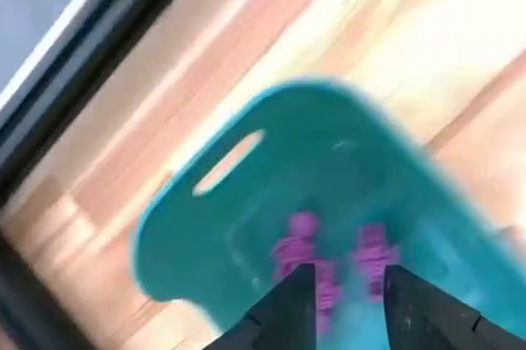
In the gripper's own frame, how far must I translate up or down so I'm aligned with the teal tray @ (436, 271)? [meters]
down: 0.029 m
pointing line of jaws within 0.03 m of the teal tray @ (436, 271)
no
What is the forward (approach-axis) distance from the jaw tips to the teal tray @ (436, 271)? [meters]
0.061 m
